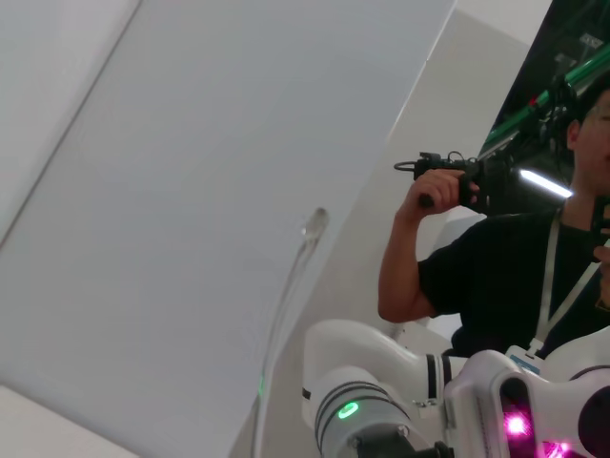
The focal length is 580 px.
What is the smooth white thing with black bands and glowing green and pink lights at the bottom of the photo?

It looks like part of a white robot, including an arm.

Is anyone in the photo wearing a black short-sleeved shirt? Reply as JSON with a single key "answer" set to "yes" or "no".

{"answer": "yes"}

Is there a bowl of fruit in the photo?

No, there isn't one.

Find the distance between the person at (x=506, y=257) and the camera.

93.1 centimeters

